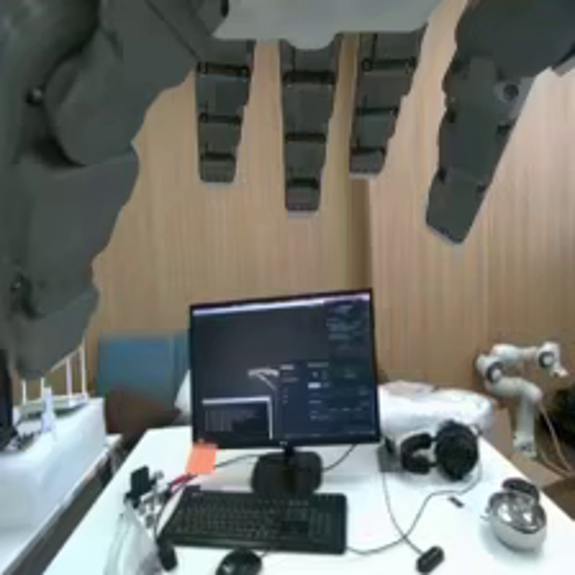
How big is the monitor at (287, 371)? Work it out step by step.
Real size ≈ 52.6 cm
Endpoints: (192, 378), (374, 366)
Size in the image = √((374 − 192)² + (378 − 366)²) = 182 px
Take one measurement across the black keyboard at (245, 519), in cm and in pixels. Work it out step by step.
Real size ≈ 42.5 cm
Endpoints: (174, 516), (345, 525)
Size in the image = √((345 − 174)² + (525 − 516)²) = 171 px
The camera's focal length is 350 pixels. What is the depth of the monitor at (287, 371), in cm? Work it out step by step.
Depth = focal length × real size ÷ size in the image = 350 × 52.6 ÷ 182 = 101.2 cm
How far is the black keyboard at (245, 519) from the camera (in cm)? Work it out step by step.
Depth = focal length × real size ÷ size in the image = 350 × 42.5 ÷ 171 = 87.0 cm
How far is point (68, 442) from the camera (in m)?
1.04
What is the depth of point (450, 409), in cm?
107.5
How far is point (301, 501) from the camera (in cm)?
89.2
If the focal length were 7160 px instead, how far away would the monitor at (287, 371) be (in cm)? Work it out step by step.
Depth = focal length × real size ÷ size in the image = 7160 × 52.6 ÷ 182 = 2069.3 cm
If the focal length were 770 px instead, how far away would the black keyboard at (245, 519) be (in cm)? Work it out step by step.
Depth = focal length × real size ÷ size in the image = 770 × 42.5 ÷ 171 = 191.4 cm
